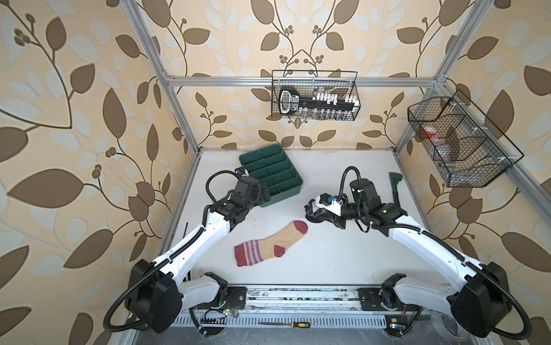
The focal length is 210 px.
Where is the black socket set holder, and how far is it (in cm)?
(290, 102), 85.1 cm
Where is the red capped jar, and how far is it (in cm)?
(430, 132), 81.7 cm
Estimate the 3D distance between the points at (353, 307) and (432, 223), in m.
0.56
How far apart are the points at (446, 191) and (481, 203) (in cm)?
17.2
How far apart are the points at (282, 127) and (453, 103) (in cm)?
74.1
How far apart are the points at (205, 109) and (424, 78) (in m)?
1.02
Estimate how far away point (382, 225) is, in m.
0.56
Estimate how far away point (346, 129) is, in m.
1.16
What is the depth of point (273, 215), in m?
0.97
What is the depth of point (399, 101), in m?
1.03
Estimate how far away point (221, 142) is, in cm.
122.3
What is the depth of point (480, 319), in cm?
39.9
